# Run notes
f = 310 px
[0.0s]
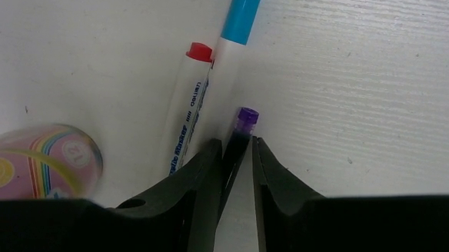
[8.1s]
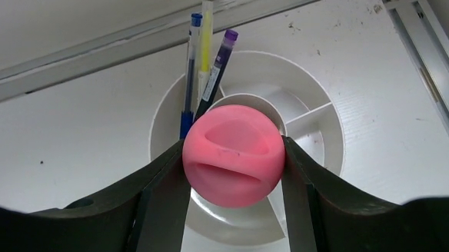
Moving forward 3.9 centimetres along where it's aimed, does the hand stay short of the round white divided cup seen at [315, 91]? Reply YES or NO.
YES

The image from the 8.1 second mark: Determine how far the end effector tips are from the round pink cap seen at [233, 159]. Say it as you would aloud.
Four centimetres

